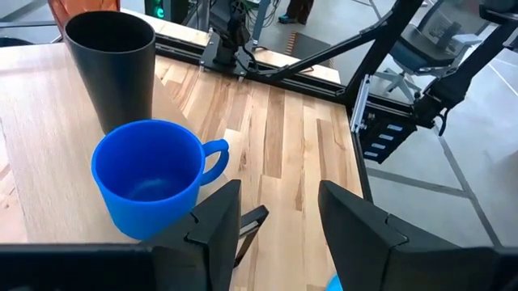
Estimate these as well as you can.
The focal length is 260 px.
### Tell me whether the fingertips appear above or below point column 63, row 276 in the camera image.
Above

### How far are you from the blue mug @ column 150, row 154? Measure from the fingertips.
Approximately 189 mm

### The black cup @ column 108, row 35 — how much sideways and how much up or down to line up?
Left: 170 mm; up: 73 mm

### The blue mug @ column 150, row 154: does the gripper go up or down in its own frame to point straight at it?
Down

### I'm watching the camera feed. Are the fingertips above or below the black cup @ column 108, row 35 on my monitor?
Below

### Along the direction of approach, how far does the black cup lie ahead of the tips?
Approximately 198 mm

